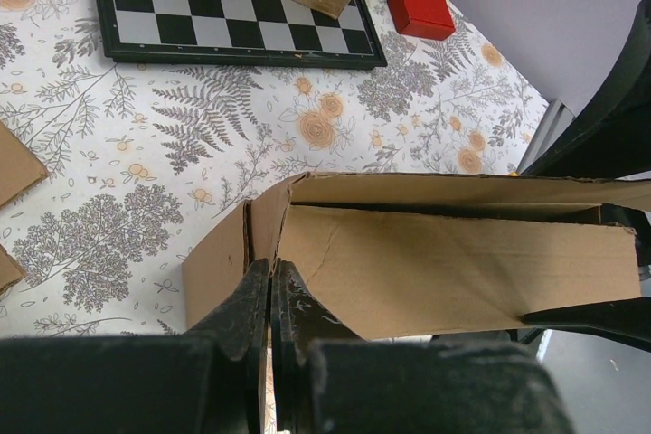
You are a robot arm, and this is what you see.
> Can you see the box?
Yes
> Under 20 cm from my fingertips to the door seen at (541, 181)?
Not found
